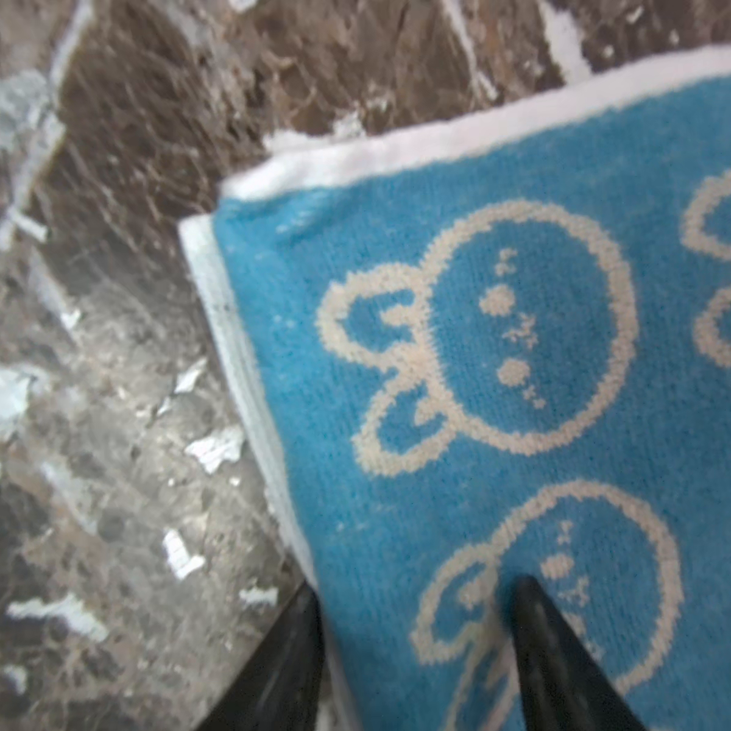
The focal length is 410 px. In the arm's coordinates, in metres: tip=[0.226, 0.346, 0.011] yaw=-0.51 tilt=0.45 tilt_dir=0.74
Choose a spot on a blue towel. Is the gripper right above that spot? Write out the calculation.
Blue towel: pixel (499, 295)
Going straight down, the gripper lands at: (412, 600)
Gap right in the image ≈ 0.018 m
Gap up in the image ≈ 0.065 m
Image right, in the arm's axes = (cos(yaw), sin(yaw)) = (cos(-0.51), sin(-0.51)) = (0.873, -0.488)
Image up, in the arm's axes = (-sin(yaw), cos(yaw)) = (0.488, 0.873)
Move = gap right × image right + gap up × image up = 0.018 × (0.873, -0.488) + 0.065 × (0.488, 0.873) = (0.047, 0.048) m
Goal = tip + move = (0.226, 0.346) + (0.047, 0.048) = (0.273, 0.394) m
Distance to move = √(0.047² + 0.048²) = 0.067 m
Lined up (within 0.02 m)? 0.067 ≥ 0.02, so no
